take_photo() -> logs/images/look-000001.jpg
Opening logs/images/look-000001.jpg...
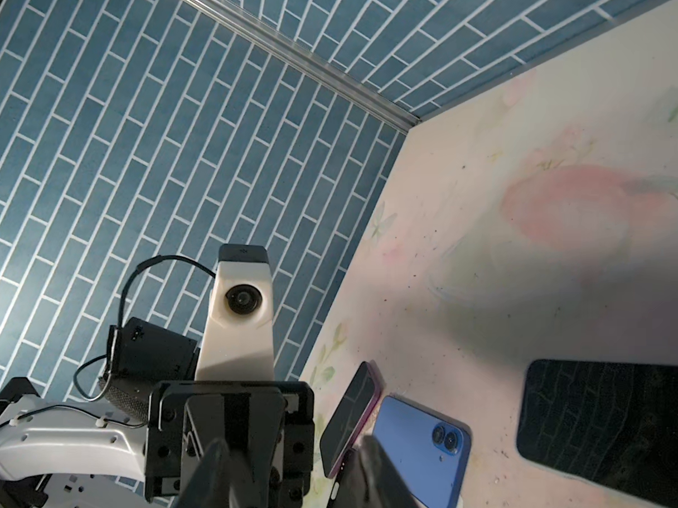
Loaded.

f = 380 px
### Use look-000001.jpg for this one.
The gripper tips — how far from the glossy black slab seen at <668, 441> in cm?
24.7 cm

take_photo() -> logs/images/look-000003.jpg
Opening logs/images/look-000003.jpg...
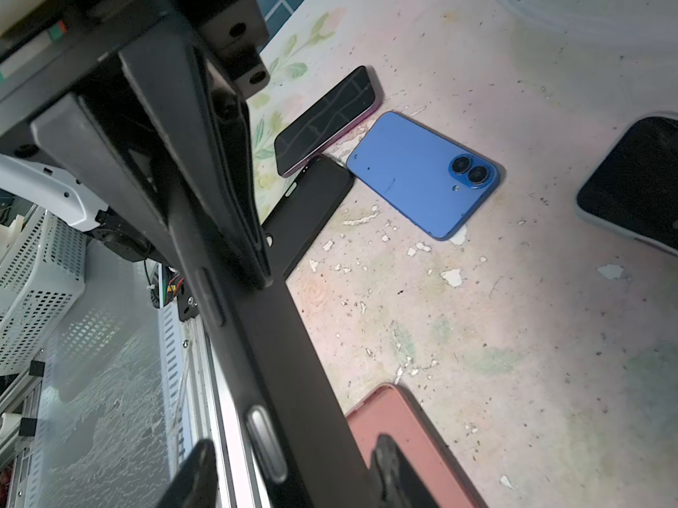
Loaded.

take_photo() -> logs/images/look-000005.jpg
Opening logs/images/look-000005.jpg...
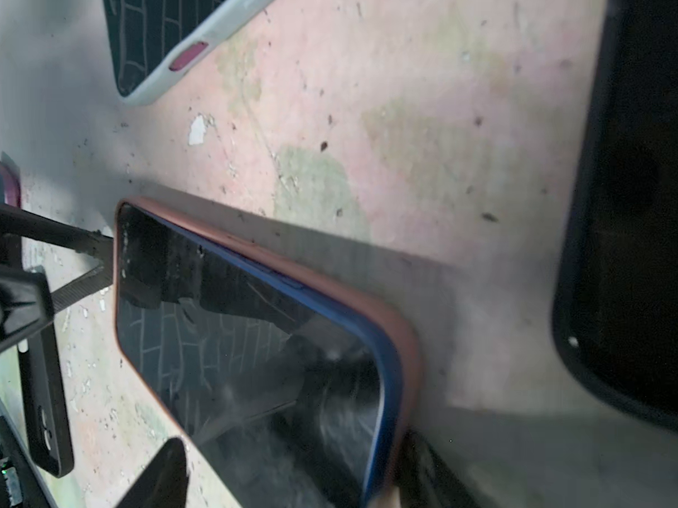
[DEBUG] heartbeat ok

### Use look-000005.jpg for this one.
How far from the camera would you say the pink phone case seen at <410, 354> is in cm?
8.8 cm

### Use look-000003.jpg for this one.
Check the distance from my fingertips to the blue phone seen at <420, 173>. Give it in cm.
29.6 cm

